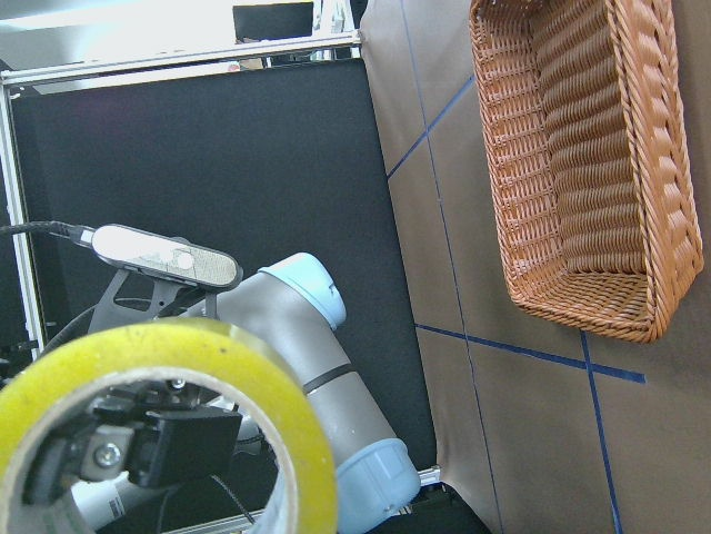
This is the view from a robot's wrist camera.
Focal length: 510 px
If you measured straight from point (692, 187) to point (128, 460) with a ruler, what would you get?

16.3 inches

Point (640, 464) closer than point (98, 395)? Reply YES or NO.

NO

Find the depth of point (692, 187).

Somewhere near 15.2 inches.

